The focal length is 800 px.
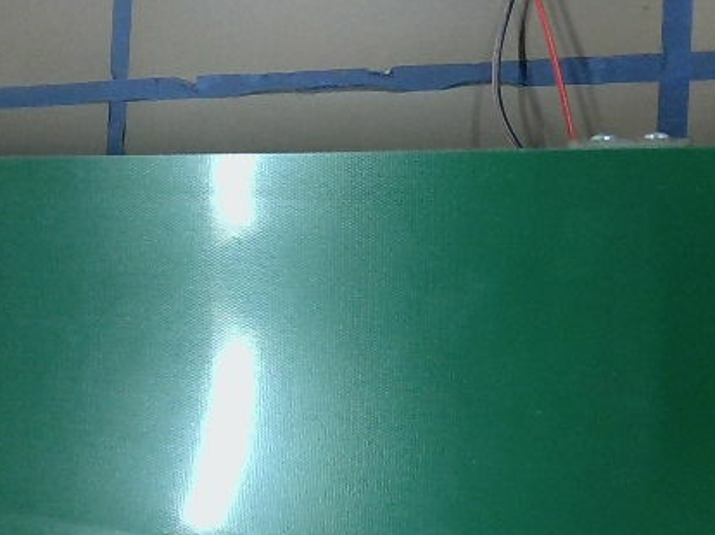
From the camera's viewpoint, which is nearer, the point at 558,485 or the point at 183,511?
the point at 558,485

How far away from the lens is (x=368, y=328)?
0.821 ft

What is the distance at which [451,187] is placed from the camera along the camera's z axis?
24.0 cm

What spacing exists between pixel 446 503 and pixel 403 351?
0.156 ft

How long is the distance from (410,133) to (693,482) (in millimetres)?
169

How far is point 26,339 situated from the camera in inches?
11.85

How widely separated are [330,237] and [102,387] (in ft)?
0.338

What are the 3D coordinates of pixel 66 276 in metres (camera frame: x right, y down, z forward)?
(-0.106, 0.004, 0.295)

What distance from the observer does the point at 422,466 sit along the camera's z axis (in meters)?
0.241

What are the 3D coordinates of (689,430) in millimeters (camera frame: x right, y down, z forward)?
(91, 45, 214)

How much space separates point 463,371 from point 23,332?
169 millimetres

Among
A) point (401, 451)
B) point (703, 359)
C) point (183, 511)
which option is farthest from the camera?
point (183, 511)

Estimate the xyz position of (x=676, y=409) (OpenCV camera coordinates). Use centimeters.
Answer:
(8.7, 3.9, 21.5)

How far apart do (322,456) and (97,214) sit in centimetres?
11.9

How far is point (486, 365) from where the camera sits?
0.235 meters

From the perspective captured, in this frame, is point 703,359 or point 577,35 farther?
point 577,35

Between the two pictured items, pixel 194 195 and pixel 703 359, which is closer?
pixel 703 359

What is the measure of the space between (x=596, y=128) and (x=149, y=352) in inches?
7.06

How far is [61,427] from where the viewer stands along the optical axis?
0.293 metres

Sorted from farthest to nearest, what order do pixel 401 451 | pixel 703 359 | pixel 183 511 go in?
1. pixel 183 511
2. pixel 401 451
3. pixel 703 359

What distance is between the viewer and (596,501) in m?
0.222

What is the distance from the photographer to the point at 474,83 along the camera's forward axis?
1.012 ft

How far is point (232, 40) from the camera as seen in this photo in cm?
35.0
